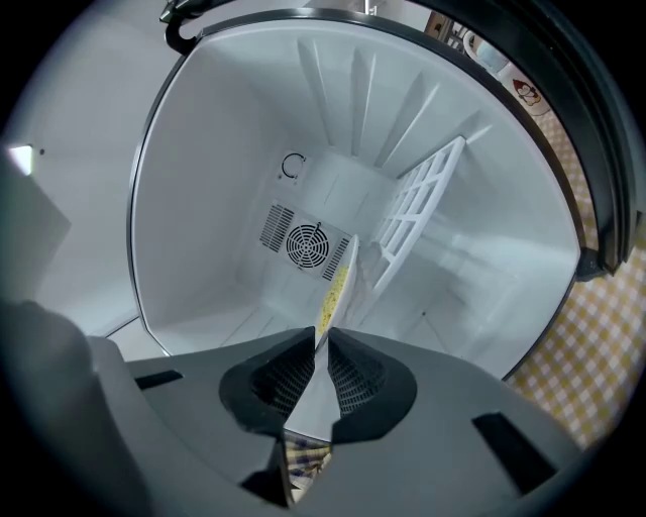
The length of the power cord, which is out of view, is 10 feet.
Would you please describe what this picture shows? A gripper holds a pale object with a yellow patch in front of an open white compartment that has a vent and a white slatted rack inside.
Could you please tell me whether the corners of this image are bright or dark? Dark, nearly black
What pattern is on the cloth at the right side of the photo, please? Yellow and white checks
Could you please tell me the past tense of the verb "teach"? Taught
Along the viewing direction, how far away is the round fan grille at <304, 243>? 283 mm
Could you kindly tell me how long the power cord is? The power cord is 10 feet long.
